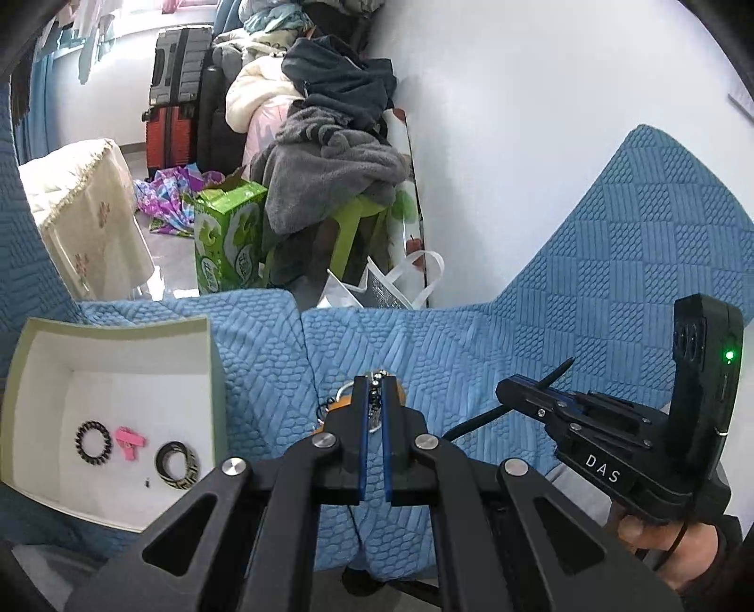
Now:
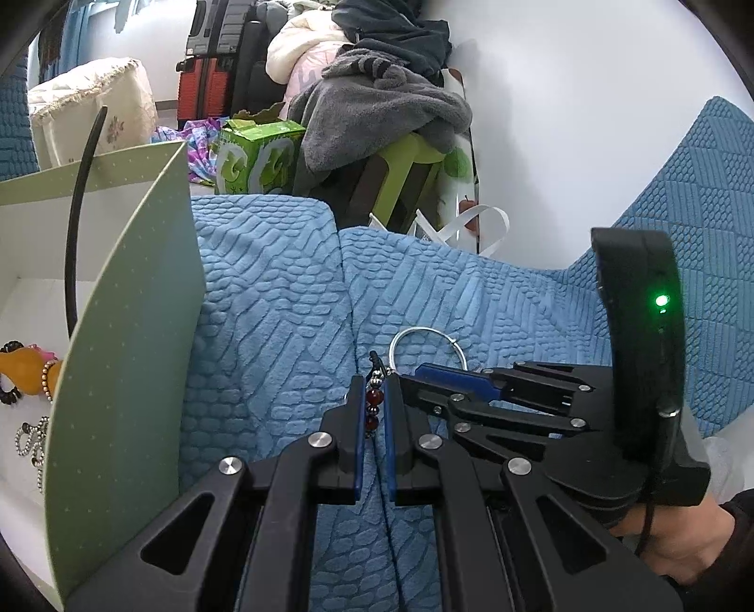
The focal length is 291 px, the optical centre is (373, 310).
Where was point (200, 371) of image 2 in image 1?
[233, 423]
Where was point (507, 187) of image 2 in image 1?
[447, 224]
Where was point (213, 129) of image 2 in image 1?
[183, 179]
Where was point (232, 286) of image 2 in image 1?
[240, 370]
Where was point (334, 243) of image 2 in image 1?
[299, 327]
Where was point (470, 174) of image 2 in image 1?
[414, 213]
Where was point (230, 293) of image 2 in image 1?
[240, 375]
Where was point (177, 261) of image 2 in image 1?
[217, 375]
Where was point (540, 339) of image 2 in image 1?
[456, 369]
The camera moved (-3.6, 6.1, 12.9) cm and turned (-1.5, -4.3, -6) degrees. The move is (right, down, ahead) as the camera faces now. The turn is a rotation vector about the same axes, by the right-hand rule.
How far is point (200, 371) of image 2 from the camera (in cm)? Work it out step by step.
Match in image 1: (233, 423)
Lens distortion: too large to triangulate
Depth by eye: about 14.4 cm
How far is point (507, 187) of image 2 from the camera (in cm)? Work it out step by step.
Match in image 1: (447, 224)
Lens distortion: too large to triangulate
Depth by eye: about 57.9 cm
